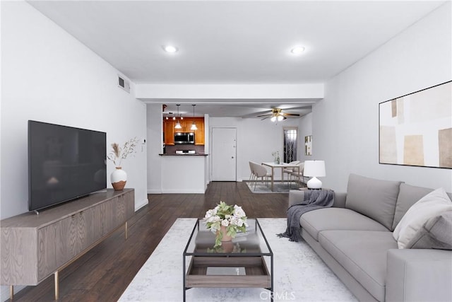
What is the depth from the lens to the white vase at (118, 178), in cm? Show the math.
Edges: (118, 166), (118, 190)
Actual size parallel to the image plane ≈ 32.3 cm
Size in pixels = 190 - 166 = 24 px
Focal length ≈ 250 px
Distance = focal length · actual size / size in pixels = 250 · 32.3 / 24 = 336.5 cm
